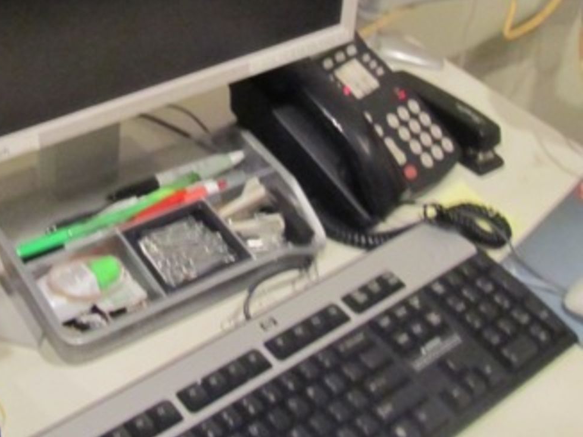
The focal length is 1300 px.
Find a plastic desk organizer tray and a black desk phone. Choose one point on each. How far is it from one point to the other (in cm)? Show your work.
Plastic desk organizer tray: at (156, 248), depth ≈ 92.1 cm
Black desk phone: at (348, 133), depth ≈ 96.7 cm
Gap across the image ≈ 16.2 cm
Depth gap = 96.7 − 92.1 = 4.6 cm
Straight-line distance = √(gap across the image² + depth gap²) = √(16.2² + 4.6²) = 16.8 cm
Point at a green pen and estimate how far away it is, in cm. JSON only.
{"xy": [98, 219], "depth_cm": 92.4}
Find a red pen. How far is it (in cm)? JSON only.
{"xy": [187, 196], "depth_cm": 94.8}
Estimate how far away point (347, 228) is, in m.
0.971
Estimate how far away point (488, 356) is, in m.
0.863
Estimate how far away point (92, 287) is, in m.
0.888
